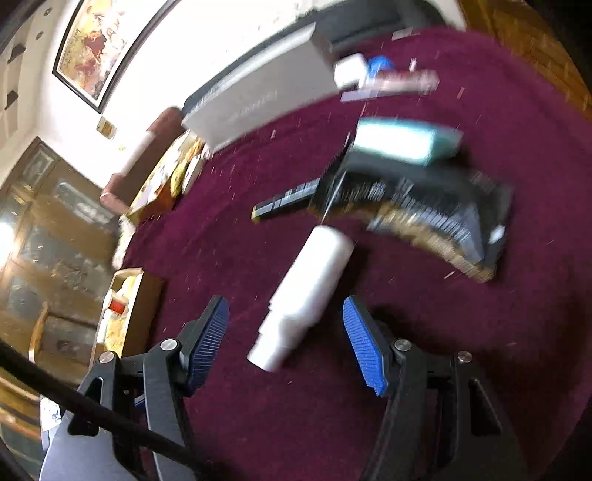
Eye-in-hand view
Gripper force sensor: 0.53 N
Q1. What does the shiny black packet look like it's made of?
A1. It looks like thin, flexible plastic.

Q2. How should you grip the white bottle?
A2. Gently, around its body.

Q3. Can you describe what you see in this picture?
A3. A small white bottle lies on a dark purple cloth between two blue-padded gripper fingers, with a black packet, a teal and white item, a grey box and other odds and ends around it.

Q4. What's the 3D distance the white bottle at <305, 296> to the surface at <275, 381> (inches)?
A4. 2.7

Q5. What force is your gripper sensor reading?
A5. 0.53 N

